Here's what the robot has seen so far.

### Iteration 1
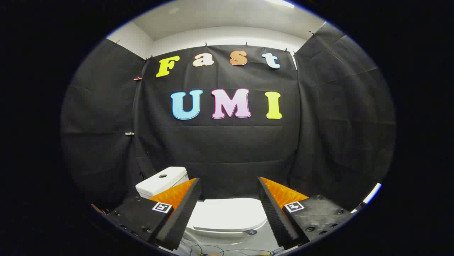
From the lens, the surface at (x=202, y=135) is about 988 millimetres away.
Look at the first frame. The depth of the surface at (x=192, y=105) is 1011 millimetres.

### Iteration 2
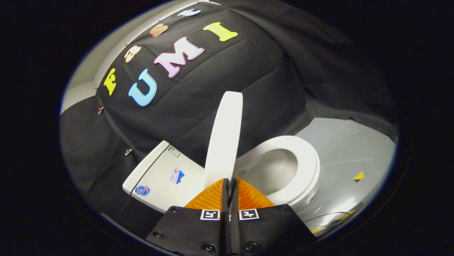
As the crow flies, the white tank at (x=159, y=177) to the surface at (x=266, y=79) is 845 millimetres.
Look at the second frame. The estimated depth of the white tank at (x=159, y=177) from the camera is 319 millimetres.

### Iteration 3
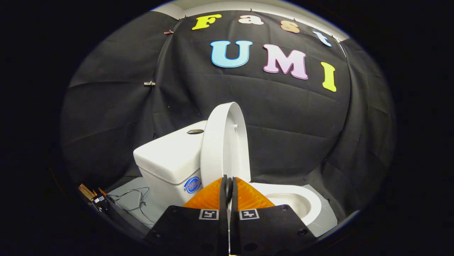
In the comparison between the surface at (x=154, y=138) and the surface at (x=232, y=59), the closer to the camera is the surface at (x=232, y=59).
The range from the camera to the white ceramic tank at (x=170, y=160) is 152 millimetres.
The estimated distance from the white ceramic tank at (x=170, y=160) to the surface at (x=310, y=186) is 1067 millimetres.
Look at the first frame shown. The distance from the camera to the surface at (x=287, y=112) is 1015 millimetres.
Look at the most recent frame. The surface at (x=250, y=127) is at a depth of 780 millimetres.
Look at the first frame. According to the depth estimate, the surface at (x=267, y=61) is 1060 millimetres from the camera.
